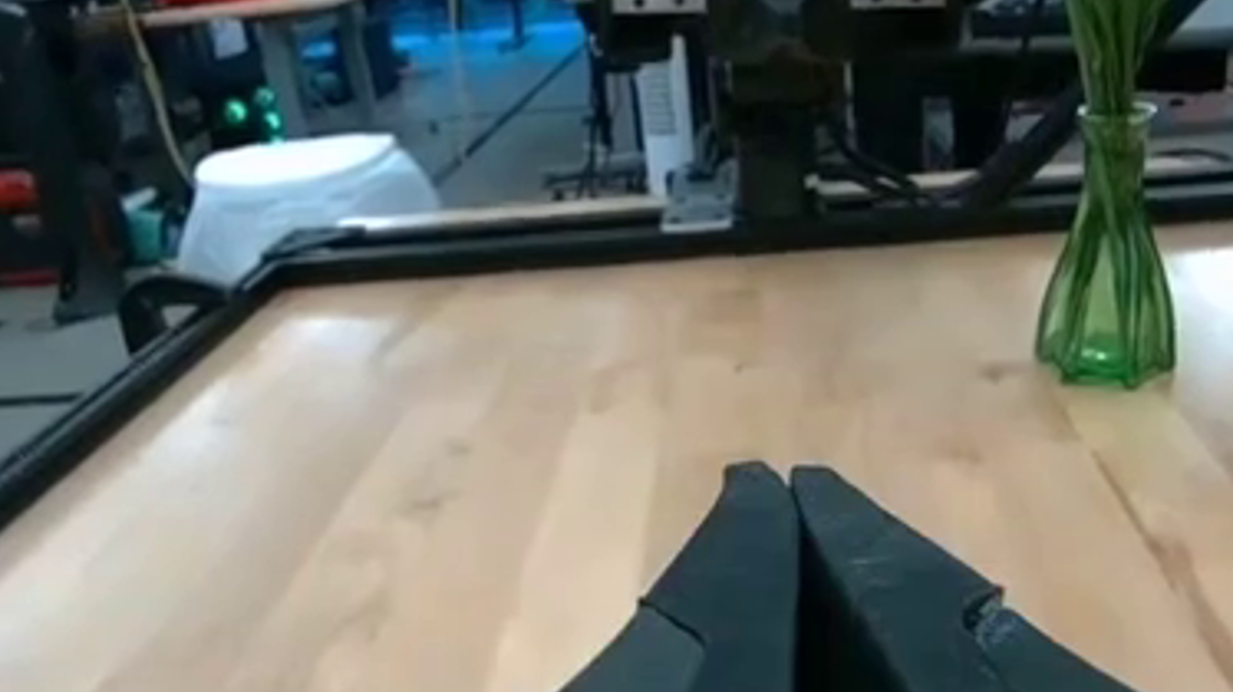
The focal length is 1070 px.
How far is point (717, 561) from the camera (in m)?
0.083
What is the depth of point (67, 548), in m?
0.467
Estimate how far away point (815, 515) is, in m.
0.093
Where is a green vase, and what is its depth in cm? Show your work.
Pixel: (1102, 341)
Opposite edges: (1106, 116), (1106, 383)
Size in the image = 383 - 116 = 267 px
Actual size ≈ 12.8 cm
Distance = focal length · actual size / size in the image = 1070 · 12.8 / 267 = 51.3 cm
